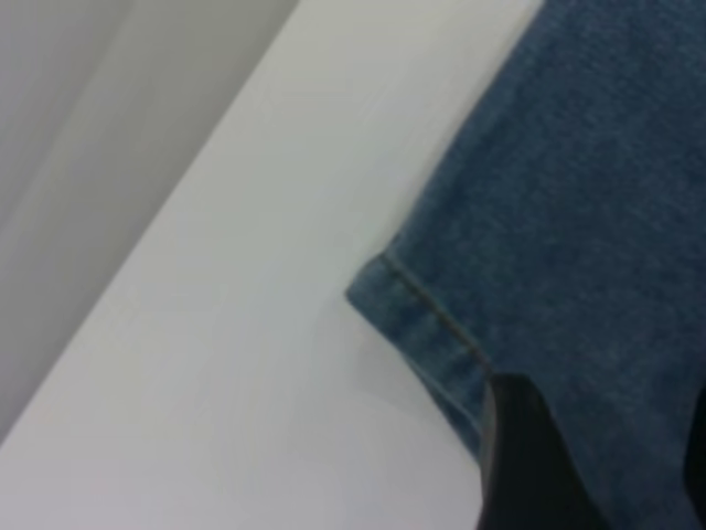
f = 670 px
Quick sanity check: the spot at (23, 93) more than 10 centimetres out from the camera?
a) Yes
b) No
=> a
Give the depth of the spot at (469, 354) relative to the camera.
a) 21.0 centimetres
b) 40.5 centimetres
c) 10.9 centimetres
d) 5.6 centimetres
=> a
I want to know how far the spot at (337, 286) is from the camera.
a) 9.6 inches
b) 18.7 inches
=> a
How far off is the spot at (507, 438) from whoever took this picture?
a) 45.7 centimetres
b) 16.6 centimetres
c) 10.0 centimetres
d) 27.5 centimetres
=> c
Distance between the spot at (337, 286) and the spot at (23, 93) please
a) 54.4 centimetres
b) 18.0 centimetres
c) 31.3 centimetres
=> b
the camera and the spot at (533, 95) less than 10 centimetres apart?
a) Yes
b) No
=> b
